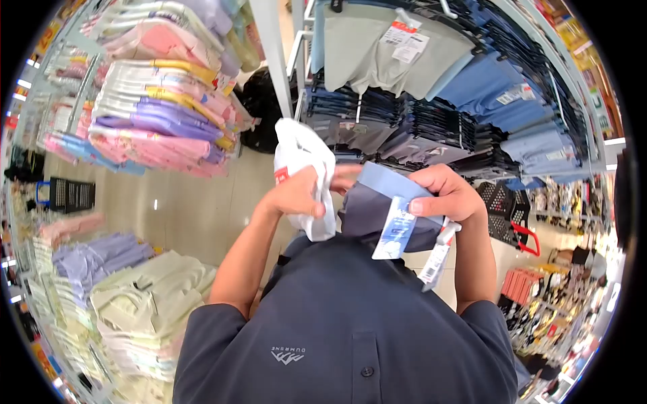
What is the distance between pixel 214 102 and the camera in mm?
536

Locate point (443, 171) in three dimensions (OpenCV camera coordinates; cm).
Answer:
(15.4, -3.4, 21.1)

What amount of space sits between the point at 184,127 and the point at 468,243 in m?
0.678

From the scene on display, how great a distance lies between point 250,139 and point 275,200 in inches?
43.55

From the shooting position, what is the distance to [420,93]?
437 millimetres

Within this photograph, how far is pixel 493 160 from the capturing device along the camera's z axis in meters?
0.615

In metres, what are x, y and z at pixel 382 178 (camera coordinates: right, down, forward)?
(0.078, -0.024, 0.226)

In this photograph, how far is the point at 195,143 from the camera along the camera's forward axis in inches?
19.44

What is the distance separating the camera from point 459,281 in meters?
0.298

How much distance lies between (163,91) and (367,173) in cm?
52.0

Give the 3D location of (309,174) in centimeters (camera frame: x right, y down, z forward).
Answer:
(-0.7, -4.0, 32.0)

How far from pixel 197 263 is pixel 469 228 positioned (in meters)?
1.066

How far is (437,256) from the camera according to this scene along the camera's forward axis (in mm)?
230

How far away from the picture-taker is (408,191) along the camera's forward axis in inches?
8.67

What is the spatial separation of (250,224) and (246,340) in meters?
0.191

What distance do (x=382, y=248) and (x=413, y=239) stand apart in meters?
0.065

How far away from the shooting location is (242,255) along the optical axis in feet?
1.082

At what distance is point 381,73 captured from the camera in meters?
0.384
